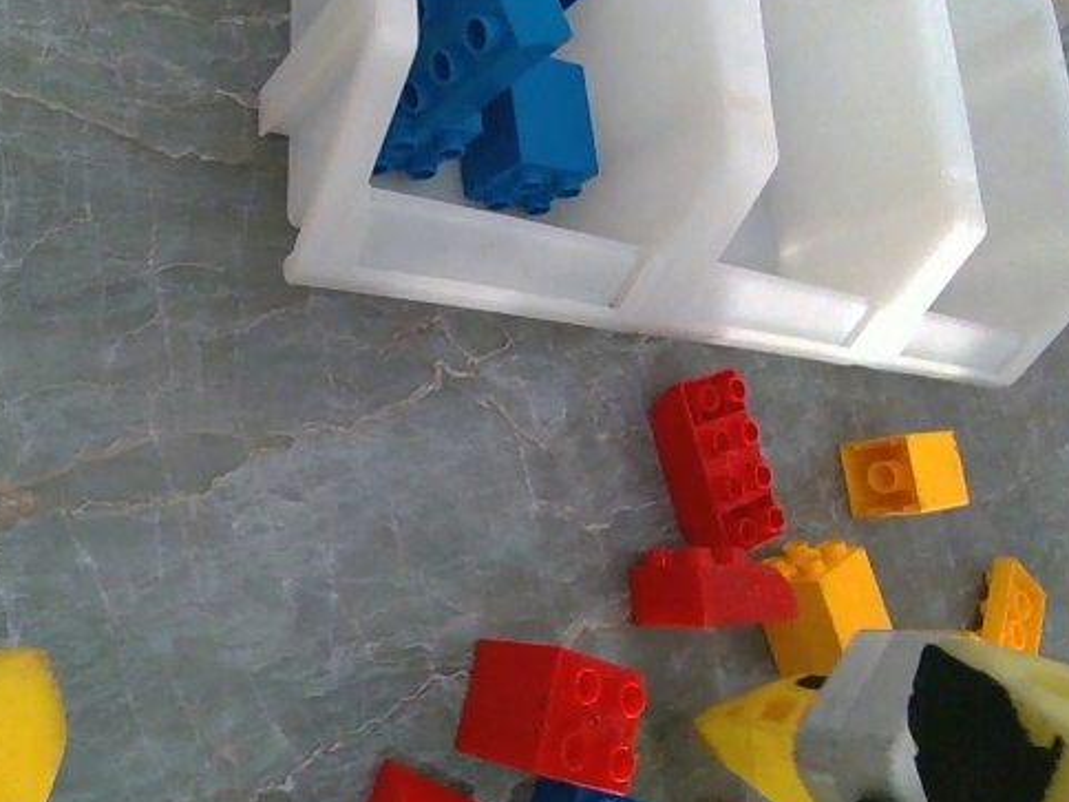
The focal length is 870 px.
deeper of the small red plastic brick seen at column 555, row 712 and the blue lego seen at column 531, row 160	the blue lego
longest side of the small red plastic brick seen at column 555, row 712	1.9 inches
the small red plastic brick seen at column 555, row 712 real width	1.2 inches
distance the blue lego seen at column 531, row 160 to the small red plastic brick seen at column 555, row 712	6.1 inches
